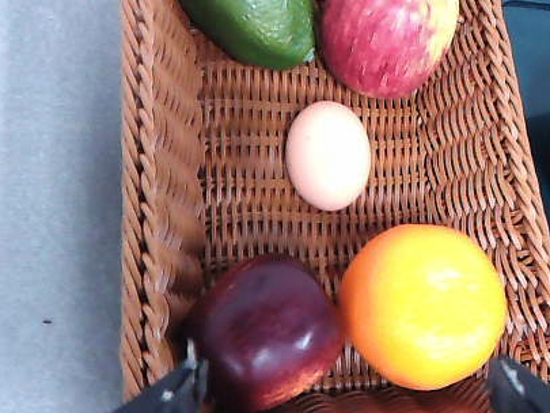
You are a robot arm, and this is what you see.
<question>how far between the egg near (329, 155) and the dark plum near (265, 330)
In m, please.</question>
<answer>Taking depth into account, the egg near (329, 155) and the dark plum near (265, 330) are 0.100 meters apart.</answer>
<question>how far away is pixel (444, 169) from the orange near (424, 304)
In m, please.</question>
<answer>Straight-line distance, the orange near (424, 304) to pixel (444, 169): 0.110 meters.</answer>
<question>How much distance separates the camera from the orange near (424, 304), in m?</question>
<answer>Seen from the camera, the orange near (424, 304) lies at a depth of 0.259 meters.</answer>
<question>I want the one farther from the camera, the dark plum near (265, 330) or the egg near (329, 155).</question>
<answer>Out of the dark plum near (265, 330) and the egg near (329, 155), the one further from the camera is the egg.</answer>
<question>I need the actual distance from pixel (443, 33) to the red apple near (389, 16), not the on-screen one. In m, please.</question>
<answer>The vector from pixel (443, 33) to the red apple near (389, 16) has a length of 0.032 meters.</answer>
<question>How far do you reckon pixel (163, 261) is from pixel (34, 33), in m?</question>
<answer>From pixel (163, 261) to pixel (34, 33) it is 0.166 meters.</answer>
